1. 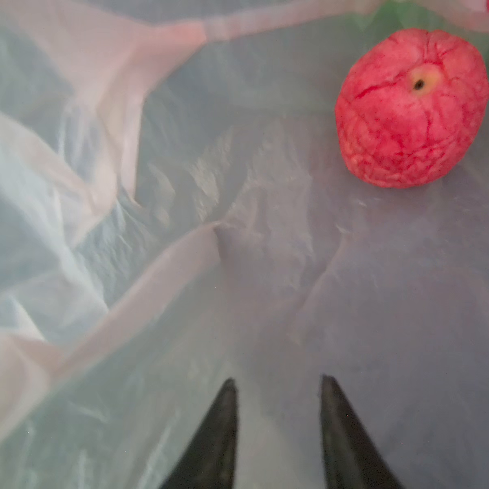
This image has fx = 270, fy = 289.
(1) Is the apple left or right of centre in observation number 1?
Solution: Right
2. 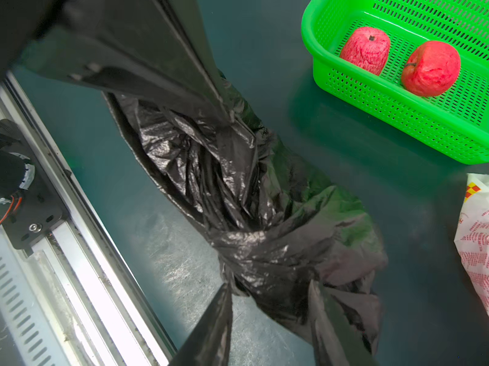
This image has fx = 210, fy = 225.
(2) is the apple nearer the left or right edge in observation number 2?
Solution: Right
